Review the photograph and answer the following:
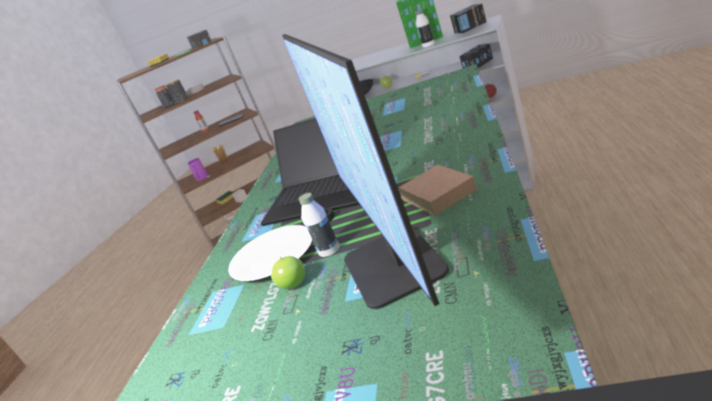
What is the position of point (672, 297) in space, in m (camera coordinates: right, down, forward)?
(0.959, 0.295, 1.528)

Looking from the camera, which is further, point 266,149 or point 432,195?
point 266,149

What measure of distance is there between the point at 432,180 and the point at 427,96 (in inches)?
31.37

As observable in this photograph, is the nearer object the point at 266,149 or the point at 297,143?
the point at 297,143

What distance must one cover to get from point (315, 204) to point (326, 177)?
0.43 meters

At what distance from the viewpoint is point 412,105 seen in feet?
6.20

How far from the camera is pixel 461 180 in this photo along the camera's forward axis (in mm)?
1158

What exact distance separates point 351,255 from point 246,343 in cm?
28.2

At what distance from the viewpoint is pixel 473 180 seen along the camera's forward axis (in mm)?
1158

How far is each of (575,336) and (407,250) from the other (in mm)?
266

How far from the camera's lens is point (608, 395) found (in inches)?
8.47

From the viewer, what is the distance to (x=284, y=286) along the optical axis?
3.468ft

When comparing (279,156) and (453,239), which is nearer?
(453,239)

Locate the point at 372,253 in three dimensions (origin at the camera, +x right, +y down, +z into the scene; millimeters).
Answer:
(35, 112, 1072)

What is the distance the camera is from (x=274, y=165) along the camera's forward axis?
1.85 meters

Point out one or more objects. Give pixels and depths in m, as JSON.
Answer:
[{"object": "monitor", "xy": [366, 181], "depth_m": 0.817}, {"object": "plate", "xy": [268, 251], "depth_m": 1.260}, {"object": "box", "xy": [437, 188], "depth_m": 1.162}, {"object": "bottle", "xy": [318, 226], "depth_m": 1.115}]

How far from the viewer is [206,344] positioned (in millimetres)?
1017

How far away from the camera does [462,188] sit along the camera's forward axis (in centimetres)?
115.0
